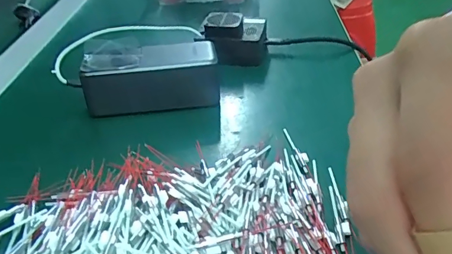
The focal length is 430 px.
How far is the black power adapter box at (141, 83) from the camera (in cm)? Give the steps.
Opposite edges: (81, 85), (218, 72)
True size ≈ 13.8 cm
Apparent size = √((218 − 81)² + (85 − 72)²) = 138 px
Distance from the camera = focal length × true size ÷ apparent size = 430 × 13.8 ÷ 138 = 43.0 cm
